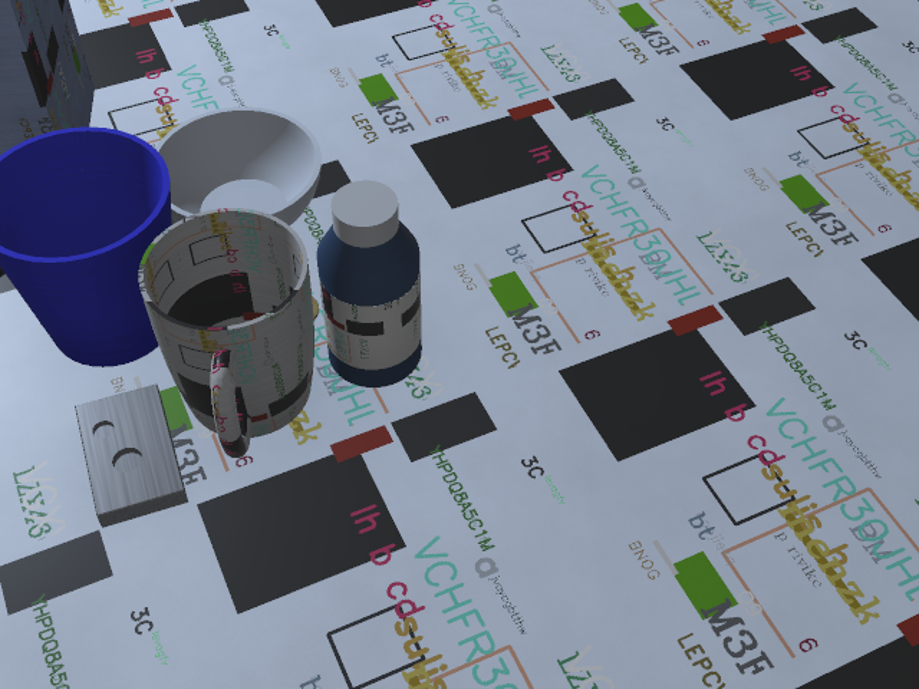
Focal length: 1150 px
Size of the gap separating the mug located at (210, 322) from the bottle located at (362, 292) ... 0.2 in
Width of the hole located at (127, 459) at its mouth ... 0.5 in
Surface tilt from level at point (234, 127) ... 74 degrees
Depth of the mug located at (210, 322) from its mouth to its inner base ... 3.3 in
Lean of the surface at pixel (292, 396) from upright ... 7 degrees
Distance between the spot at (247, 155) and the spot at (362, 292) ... 7.3 in
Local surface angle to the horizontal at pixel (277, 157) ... 55 degrees
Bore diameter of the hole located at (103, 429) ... 0.4 in
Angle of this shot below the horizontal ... 51 degrees
